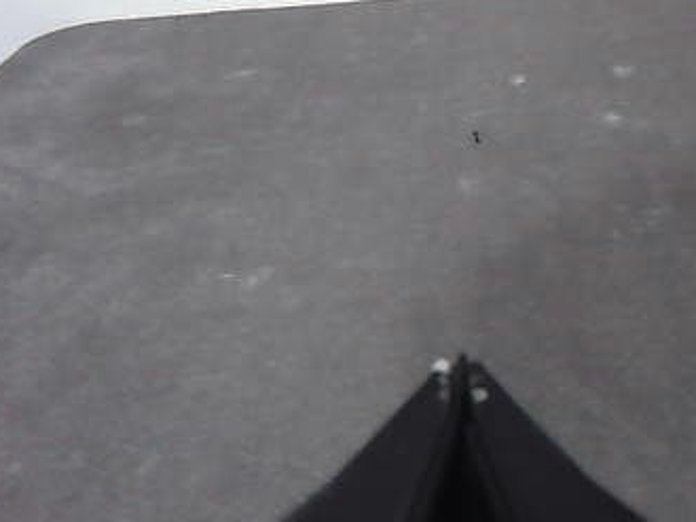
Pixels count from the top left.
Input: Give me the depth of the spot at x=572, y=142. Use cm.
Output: About 49.8 cm.
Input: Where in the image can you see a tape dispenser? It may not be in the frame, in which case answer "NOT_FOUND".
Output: NOT_FOUND
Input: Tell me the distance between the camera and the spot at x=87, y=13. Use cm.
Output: About 77.0 cm.
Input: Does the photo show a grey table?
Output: Yes.
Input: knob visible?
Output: No.
